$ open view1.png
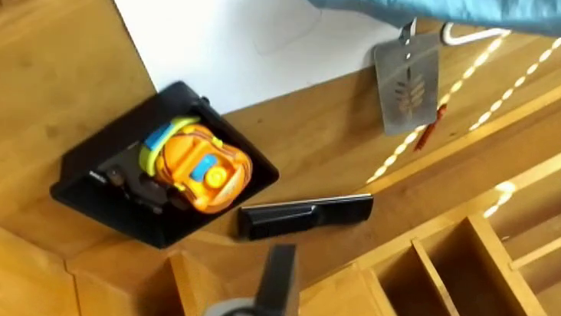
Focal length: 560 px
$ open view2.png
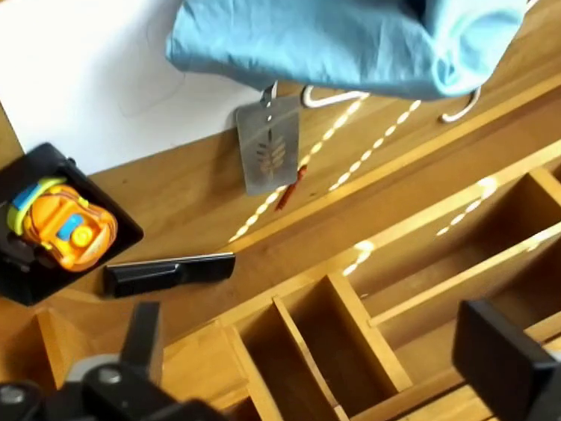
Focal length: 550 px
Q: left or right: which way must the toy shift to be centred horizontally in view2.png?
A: Right.
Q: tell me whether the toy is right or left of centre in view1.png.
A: Left.
